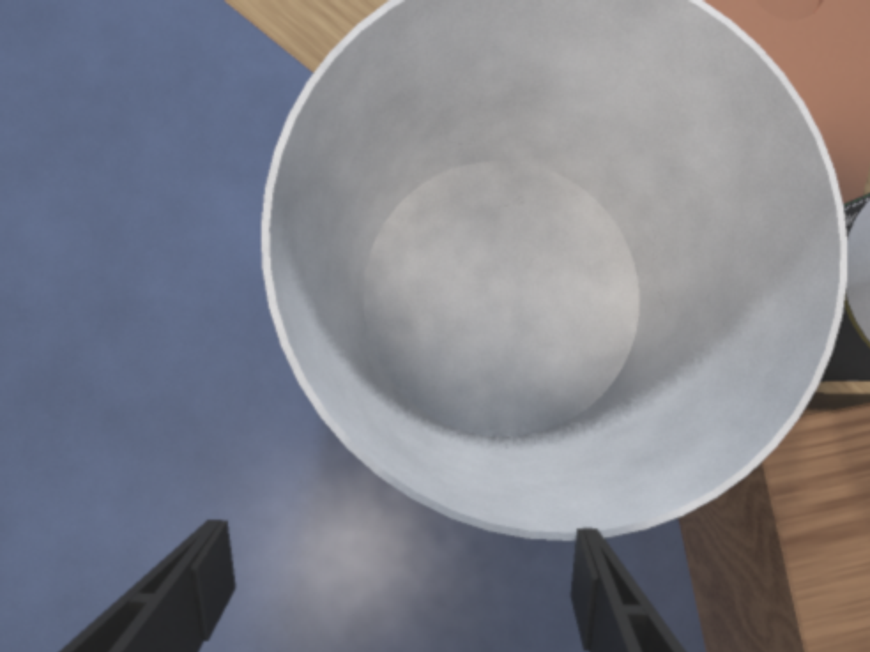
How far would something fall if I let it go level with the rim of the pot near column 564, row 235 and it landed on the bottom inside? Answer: About 98 millimetres.
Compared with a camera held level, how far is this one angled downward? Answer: About 84°.
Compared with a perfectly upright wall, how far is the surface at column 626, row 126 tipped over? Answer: About 9°.
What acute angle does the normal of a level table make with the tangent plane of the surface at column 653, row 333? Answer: About 12°.
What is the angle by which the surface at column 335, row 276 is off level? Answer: About 80°.
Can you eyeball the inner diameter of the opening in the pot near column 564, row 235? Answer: About 147 millimetres.
